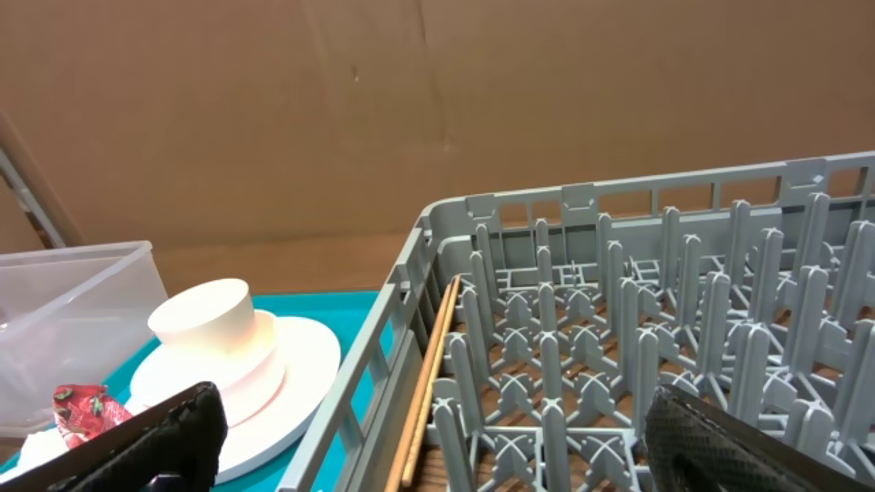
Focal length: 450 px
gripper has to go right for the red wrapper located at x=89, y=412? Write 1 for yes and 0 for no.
0

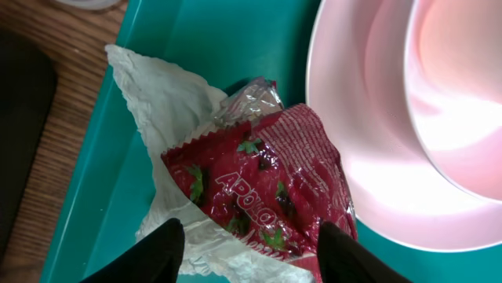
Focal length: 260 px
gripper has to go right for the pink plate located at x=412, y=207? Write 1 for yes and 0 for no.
1

